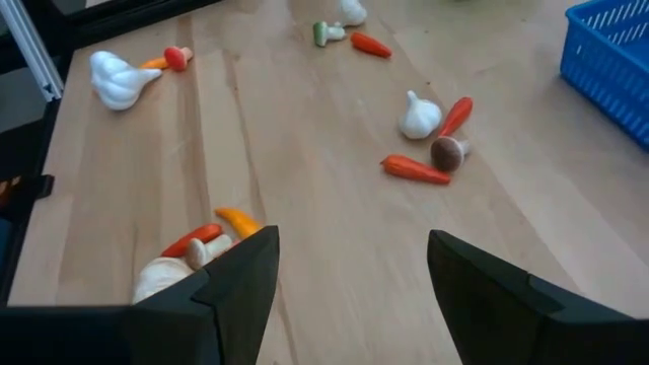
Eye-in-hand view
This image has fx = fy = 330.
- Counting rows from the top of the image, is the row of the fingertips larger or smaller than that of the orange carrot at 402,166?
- The row number is larger for the fingertips.
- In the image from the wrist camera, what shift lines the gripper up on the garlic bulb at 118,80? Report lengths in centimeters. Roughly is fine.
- That's 24 cm to the left and 4 cm up.
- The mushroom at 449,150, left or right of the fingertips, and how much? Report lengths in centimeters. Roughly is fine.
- My estimate is 9 cm to the right.
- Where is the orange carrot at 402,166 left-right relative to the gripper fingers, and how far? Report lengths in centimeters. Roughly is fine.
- Something like 5 cm to the right.
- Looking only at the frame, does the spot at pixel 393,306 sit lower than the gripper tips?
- Yes.
